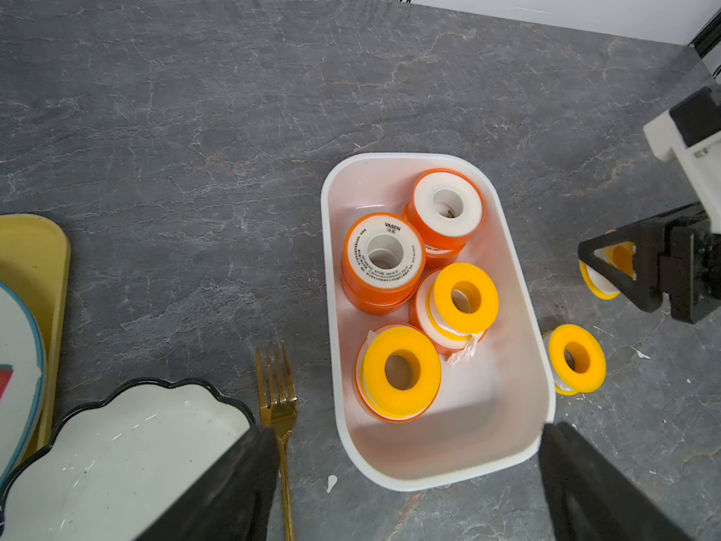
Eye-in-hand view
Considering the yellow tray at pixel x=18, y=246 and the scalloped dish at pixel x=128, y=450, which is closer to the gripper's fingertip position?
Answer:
the scalloped dish
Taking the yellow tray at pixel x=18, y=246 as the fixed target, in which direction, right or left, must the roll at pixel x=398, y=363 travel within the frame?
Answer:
left
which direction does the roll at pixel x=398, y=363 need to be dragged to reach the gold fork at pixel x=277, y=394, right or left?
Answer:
left
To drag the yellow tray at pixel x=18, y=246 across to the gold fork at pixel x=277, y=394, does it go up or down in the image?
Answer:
down
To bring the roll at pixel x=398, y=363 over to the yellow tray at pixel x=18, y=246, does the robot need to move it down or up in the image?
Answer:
up
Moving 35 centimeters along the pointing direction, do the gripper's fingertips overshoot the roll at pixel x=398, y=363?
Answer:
yes
